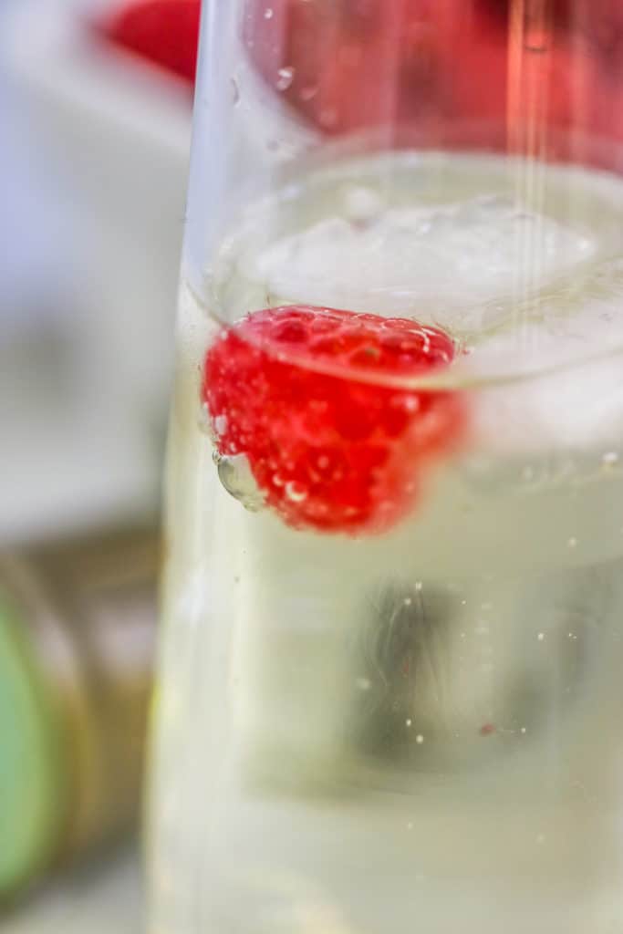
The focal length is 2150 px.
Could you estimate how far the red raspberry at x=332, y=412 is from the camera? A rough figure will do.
166 mm
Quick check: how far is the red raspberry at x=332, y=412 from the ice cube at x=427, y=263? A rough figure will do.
23 mm
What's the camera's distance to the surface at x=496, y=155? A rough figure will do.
201 mm
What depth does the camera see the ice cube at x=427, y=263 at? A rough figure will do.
182 mm
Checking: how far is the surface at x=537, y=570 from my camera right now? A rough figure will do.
171 mm
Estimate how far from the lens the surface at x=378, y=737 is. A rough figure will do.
176 mm
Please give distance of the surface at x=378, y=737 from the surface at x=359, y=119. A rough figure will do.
59 mm
